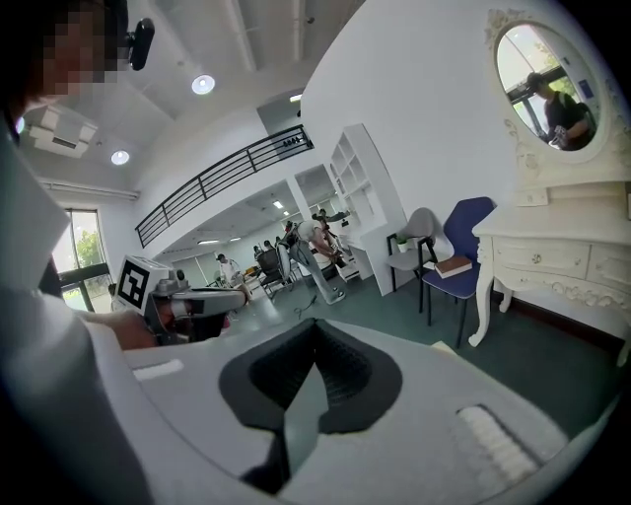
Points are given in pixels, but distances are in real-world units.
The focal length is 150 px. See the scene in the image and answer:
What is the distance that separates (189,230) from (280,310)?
3.000 meters

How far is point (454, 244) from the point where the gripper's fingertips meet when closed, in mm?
1254

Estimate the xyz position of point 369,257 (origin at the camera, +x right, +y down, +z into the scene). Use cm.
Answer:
(53.6, 9.0, 148.0)

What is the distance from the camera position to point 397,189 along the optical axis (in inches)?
54.79

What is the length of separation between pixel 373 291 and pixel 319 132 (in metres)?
2.840

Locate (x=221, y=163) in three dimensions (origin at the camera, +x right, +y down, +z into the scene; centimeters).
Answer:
(-228.4, -205.8, 293.3)

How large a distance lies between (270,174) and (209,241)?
3.114 m

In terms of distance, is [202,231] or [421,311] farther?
[202,231]

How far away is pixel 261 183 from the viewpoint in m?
3.027

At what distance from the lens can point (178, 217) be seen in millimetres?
2956

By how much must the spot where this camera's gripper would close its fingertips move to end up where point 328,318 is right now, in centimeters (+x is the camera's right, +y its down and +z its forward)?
(14.7, 75.5, 154.9)

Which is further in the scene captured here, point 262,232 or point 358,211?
point 262,232

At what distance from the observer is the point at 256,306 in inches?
116.53

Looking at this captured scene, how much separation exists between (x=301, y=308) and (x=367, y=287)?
39.83 inches

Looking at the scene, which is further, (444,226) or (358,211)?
(358,211)

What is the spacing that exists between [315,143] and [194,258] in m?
5.374

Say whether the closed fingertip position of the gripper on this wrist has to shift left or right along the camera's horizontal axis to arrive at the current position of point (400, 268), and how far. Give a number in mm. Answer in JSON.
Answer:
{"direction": "right", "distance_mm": 707}

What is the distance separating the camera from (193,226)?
302.3 cm

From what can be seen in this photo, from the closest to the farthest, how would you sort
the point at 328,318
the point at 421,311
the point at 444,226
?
the point at 444,226, the point at 421,311, the point at 328,318

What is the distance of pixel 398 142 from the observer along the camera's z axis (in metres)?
1.043

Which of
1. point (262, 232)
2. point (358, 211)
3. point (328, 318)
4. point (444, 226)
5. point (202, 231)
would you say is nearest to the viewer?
point (444, 226)

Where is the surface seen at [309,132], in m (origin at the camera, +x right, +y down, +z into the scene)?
(-0.173, -2.613, 2.854)

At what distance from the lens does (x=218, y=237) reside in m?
4.380

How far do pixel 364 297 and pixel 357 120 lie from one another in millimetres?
2064

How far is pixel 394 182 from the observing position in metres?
1.378

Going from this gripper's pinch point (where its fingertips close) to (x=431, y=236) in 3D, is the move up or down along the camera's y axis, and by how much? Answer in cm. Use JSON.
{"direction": "up", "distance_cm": 15.4}

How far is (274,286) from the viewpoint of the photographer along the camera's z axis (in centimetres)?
363.5
